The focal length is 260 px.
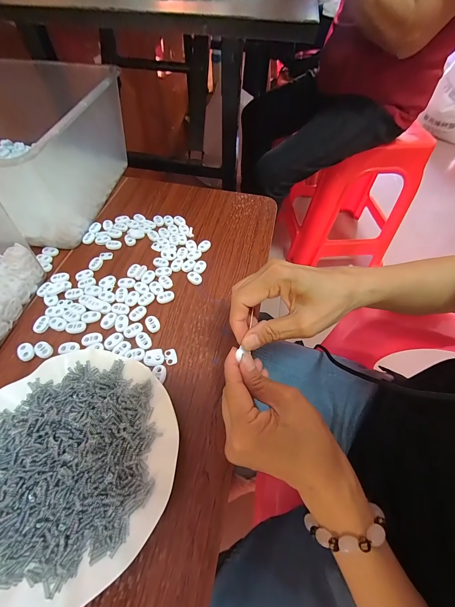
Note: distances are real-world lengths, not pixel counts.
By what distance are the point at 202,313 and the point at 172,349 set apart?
0.198 feet

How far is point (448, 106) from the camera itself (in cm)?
149.9

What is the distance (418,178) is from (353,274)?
0.77 meters

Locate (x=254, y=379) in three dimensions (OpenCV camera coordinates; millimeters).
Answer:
(24, 67, 230)

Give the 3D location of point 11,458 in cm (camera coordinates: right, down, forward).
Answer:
(-18.5, 13.3, 22.2)

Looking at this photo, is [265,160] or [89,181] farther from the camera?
[265,160]

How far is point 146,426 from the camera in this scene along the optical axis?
24.1 centimetres

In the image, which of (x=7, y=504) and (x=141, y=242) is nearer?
(x=7, y=504)

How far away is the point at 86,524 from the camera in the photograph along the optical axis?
201mm

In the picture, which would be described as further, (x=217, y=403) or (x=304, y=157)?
(x=304, y=157)

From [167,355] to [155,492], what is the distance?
127 millimetres

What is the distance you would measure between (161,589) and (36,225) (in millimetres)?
424

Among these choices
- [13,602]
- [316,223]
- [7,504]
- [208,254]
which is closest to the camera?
[13,602]

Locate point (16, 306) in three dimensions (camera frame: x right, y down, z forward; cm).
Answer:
(-25.4, 0.3, 31.1)

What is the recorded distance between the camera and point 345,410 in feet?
1.23

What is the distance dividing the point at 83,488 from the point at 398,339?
426 millimetres

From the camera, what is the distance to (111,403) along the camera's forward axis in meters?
0.25

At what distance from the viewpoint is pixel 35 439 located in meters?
0.23

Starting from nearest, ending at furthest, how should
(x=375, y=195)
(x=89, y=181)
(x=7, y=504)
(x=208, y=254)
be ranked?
(x=7, y=504), (x=208, y=254), (x=89, y=181), (x=375, y=195)

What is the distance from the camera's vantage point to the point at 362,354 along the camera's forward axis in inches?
17.49

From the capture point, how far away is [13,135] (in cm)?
49.5

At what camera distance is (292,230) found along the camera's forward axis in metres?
1.08

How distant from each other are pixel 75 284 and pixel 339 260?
99.5 centimetres
